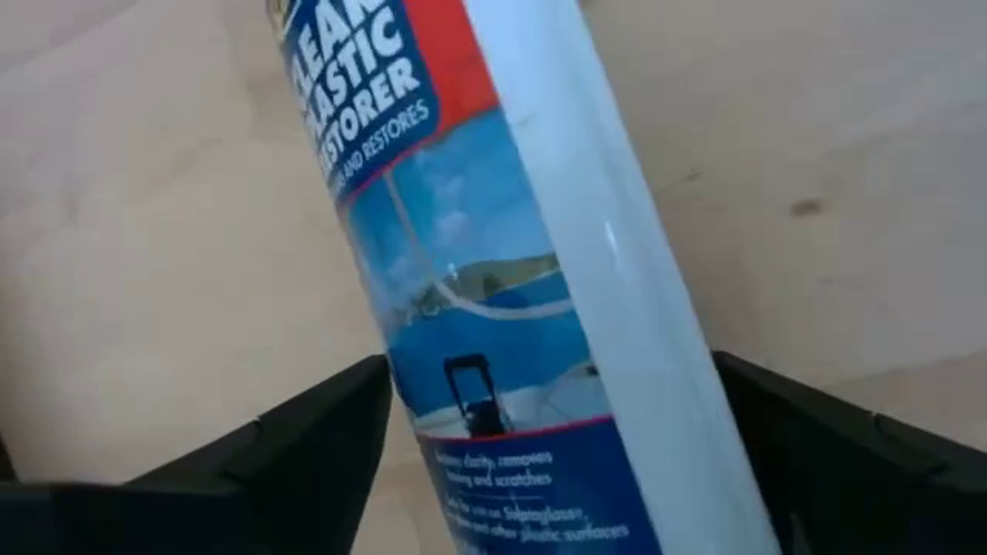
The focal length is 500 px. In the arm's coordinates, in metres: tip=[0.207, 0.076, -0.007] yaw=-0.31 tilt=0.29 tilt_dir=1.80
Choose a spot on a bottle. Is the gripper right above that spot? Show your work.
Bottle: pixel (560, 390)
Spot straight below the gripper: (543, 369)
Gap right in the image ≈ 0.005 m
Gap up in the image ≈ 0.009 m (measured parallel to the ground, though from here the point appears below the landing spot)
Image right, in the arm's axes = (cos(yaw), sin(yaw)) = (cos(-0.31), sin(-0.31)) = (0.952, -0.305)
Image up, in the arm's axes = (-sin(yaw), cos(yaw)) = (0.305, 0.952)
Move = gap right × image right + gap up × image up = 0.005 × (0.952, -0.305) + 0.009 × (0.305, 0.952) = (0.008, 0.007) m
Goal = tip + move = (0.207, 0.076) + (0.008, 0.007) = (0.215, 0.083) m
Distance to move = √(0.008² + 0.007²) = 0.011 m
Lined up (within 0.02 m)? 0.011 < 0.02, so yes
